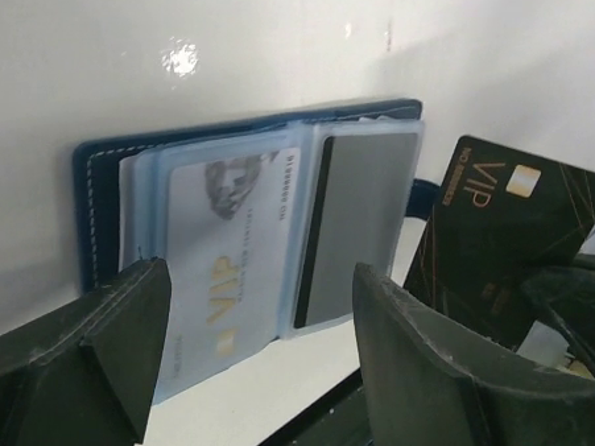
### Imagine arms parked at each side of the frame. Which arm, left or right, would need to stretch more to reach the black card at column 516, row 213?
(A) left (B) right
A

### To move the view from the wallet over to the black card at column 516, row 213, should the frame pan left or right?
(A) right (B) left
A

